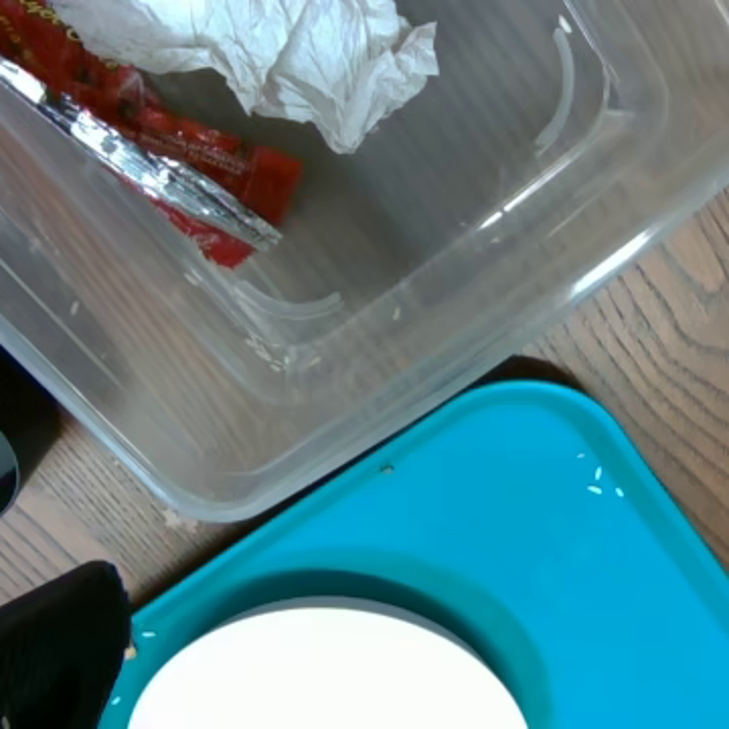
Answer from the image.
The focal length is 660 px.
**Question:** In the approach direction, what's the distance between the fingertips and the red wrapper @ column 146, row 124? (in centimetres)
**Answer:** 14.7 centimetres

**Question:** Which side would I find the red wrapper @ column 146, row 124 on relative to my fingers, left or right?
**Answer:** left

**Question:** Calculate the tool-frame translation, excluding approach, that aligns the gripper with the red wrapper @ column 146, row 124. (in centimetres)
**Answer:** left: 9.3 centimetres and up: 5.0 centimetres

